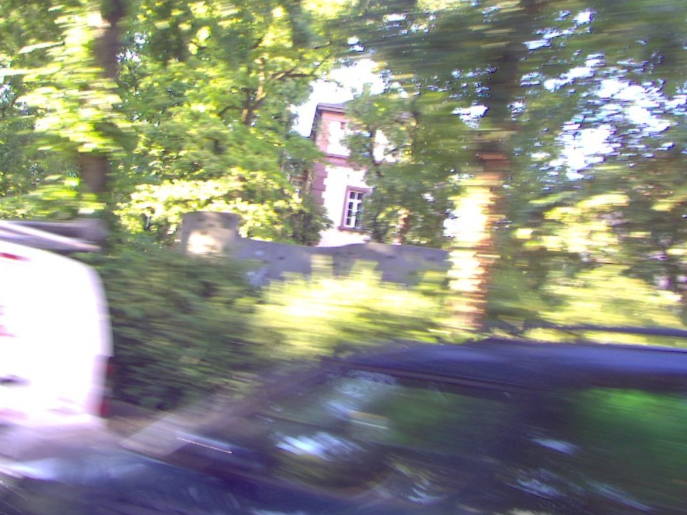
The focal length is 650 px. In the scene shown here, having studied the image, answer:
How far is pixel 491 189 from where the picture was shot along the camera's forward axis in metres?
6.94

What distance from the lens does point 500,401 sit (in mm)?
1928

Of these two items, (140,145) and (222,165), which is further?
(222,165)

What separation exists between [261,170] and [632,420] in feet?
67.4

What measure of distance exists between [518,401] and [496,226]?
5311 millimetres

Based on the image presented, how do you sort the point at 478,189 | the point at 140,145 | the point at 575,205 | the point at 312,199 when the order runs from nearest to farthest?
the point at 478,189 → the point at 140,145 → the point at 575,205 → the point at 312,199

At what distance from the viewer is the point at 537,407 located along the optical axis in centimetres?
188

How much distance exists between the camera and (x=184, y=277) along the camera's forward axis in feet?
24.5

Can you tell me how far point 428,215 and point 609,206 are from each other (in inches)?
606

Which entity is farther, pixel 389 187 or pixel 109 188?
pixel 389 187

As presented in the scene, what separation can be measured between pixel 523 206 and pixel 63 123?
9656 millimetres

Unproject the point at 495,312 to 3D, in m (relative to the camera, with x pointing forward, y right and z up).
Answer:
(7.58, 1.69, -0.61)

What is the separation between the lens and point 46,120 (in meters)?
7.60

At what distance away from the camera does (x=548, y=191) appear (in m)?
13.3

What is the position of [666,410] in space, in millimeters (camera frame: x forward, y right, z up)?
(1873, 873, -407)

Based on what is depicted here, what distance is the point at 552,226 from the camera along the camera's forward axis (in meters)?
12.8

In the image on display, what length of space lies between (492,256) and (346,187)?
33.1 meters

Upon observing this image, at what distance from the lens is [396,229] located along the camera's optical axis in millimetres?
26490

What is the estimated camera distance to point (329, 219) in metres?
39.6

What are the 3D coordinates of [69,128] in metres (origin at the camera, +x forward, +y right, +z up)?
(8.16, -3.56, 1.62)

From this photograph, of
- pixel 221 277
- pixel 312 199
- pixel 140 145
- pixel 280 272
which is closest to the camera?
pixel 221 277

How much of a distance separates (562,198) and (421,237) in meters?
12.5

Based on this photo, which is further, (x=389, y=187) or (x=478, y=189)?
(x=389, y=187)
